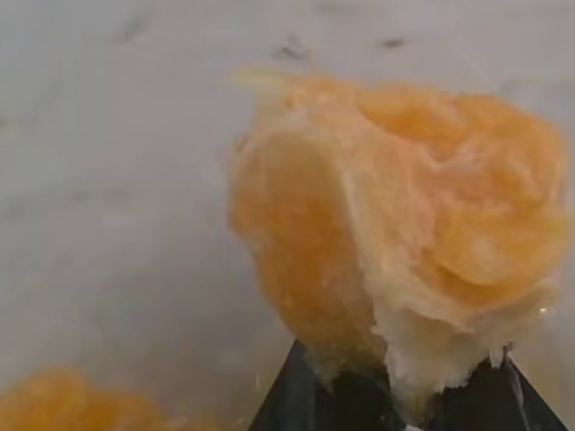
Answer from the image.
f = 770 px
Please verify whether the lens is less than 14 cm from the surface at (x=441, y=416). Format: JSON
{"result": true}
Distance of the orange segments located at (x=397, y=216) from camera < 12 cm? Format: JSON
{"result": true}
